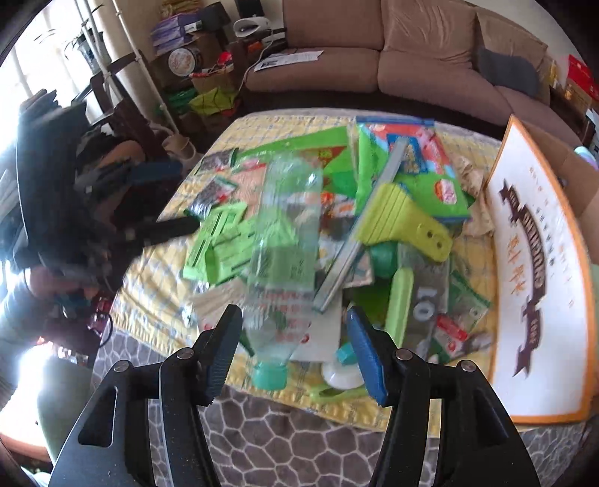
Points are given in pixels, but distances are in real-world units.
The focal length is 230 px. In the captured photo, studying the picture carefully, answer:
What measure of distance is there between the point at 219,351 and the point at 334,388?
14.8cm

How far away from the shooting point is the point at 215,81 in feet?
3.208

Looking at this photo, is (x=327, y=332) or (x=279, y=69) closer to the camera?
(x=327, y=332)

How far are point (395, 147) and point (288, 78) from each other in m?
0.829

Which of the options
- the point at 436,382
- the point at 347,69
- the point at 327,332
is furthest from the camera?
the point at 347,69

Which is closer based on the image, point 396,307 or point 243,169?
point 396,307

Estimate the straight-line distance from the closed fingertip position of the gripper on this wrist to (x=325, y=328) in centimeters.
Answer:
10.0

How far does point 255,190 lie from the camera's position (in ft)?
1.115

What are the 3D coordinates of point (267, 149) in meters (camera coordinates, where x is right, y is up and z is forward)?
(-0.047, 0.177, 0.383)

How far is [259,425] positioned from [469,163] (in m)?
0.452

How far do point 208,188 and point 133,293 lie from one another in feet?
0.721

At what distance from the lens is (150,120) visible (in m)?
1.018

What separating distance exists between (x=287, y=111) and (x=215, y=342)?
21.92 inches

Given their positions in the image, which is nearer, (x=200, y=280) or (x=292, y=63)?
(x=200, y=280)

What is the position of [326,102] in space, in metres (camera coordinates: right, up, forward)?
(0.143, 0.646, 0.868)

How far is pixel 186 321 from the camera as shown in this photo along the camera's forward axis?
261 mm

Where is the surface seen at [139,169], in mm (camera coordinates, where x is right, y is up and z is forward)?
(-151, 77, 180)

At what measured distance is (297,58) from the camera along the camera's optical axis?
806 mm

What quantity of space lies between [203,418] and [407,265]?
274 mm

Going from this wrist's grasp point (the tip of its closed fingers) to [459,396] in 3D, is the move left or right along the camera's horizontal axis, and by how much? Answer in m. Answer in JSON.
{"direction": "right", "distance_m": 0.054}

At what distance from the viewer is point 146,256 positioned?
334 mm

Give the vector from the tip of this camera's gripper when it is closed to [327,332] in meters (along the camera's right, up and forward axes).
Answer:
(0.031, -0.044, 0.083)

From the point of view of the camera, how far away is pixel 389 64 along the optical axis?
0.698 m

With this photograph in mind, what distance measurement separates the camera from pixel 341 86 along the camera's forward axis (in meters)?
0.771

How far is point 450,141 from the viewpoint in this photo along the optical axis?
35.4cm

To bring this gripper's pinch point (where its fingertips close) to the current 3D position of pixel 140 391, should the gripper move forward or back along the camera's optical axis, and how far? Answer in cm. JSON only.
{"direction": "back", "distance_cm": 7.1}

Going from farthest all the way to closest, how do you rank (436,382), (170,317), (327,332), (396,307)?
(170,317) > (327,332) > (396,307) > (436,382)
